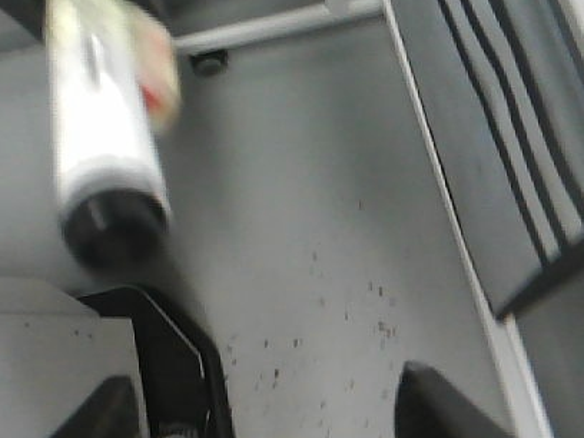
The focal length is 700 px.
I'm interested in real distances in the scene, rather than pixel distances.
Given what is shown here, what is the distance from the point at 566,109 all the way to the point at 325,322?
0.699 m

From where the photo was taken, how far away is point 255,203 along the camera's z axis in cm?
114.6

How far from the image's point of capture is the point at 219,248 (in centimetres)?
112.5

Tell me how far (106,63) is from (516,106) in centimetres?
41.4

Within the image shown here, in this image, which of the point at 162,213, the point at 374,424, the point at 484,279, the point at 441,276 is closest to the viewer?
the point at 162,213

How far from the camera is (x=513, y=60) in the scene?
1.558 ft

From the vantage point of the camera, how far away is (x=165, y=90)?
0.143m

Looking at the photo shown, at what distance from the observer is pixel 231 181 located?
116.1cm

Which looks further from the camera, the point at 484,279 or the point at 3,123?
the point at 3,123

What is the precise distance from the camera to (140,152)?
0.351 ft

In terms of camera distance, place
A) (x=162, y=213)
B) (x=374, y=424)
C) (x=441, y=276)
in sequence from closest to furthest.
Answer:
(x=162, y=213)
(x=374, y=424)
(x=441, y=276)

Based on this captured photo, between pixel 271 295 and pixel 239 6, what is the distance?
50.4cm

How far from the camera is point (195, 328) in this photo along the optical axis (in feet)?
3.472

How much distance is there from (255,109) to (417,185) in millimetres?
302

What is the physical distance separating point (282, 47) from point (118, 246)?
116.5cm

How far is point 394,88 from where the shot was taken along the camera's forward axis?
46.98 inches

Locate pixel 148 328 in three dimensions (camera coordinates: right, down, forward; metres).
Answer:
(-0.201, 0.153, 0.972)

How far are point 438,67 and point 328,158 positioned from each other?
53.9cm

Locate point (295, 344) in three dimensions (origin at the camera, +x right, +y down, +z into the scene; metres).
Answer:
(0.005, 0.192, 1.069)

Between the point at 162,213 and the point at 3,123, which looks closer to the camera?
the point at 162,213

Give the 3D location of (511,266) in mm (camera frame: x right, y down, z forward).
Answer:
(173, 38, 560)

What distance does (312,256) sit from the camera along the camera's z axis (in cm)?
111.3

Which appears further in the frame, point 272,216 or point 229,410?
point 272,216
